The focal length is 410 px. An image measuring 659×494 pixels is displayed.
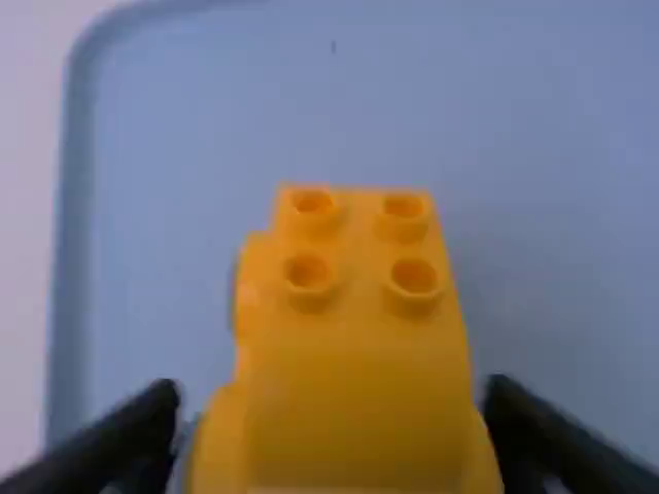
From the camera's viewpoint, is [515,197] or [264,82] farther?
[264,82]

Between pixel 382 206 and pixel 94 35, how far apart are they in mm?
205

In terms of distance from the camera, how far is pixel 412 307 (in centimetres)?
5.7

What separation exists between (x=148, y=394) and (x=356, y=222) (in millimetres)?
56

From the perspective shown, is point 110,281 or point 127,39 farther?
point 127,39

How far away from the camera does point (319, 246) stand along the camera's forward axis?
0.066 meters

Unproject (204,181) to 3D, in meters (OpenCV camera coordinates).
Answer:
(-0.053, -0.030, 0.170)

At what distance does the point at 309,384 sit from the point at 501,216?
0.123 m

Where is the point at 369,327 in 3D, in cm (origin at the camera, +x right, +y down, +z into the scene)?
(0.5, 1.0, 5.6)

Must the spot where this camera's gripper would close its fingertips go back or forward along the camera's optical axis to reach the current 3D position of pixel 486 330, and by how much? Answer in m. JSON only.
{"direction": "forward", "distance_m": 0.044}

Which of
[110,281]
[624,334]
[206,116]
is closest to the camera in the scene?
[624,334]

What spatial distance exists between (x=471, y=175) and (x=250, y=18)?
132 mm

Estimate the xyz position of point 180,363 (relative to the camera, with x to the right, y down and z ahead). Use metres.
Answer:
(-0.055, 0.041, 0.147)

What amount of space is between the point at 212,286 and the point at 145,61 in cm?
12.2

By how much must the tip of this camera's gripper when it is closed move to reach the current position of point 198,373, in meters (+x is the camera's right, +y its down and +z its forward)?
(-0.048, 0.009, 0.050)

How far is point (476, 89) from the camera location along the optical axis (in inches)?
6.65

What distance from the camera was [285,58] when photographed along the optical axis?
0.610 feet

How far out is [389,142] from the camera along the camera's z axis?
166 millimetres

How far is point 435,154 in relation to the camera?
0.162 m

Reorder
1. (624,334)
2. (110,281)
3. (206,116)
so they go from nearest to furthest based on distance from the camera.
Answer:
(624,334) < (110,281) < (206,116)

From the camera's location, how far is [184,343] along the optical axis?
0.489 feet

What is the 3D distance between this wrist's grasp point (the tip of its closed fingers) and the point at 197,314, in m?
0.077

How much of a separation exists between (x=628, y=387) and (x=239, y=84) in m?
0.191

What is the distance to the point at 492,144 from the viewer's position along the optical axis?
0.160 m

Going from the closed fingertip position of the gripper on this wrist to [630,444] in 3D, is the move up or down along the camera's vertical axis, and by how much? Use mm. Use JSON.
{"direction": "down", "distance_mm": 25}

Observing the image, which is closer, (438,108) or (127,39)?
(438,108)

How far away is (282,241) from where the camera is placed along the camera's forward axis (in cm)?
6.7
